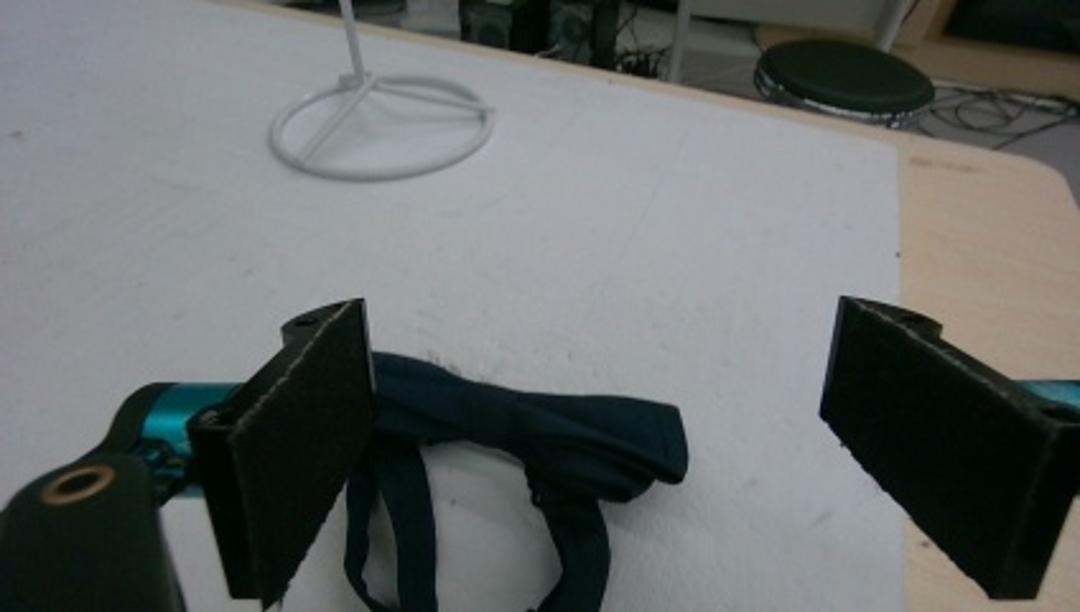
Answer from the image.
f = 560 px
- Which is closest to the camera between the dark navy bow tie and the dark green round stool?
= dark navy bow tie
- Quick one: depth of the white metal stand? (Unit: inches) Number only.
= 16
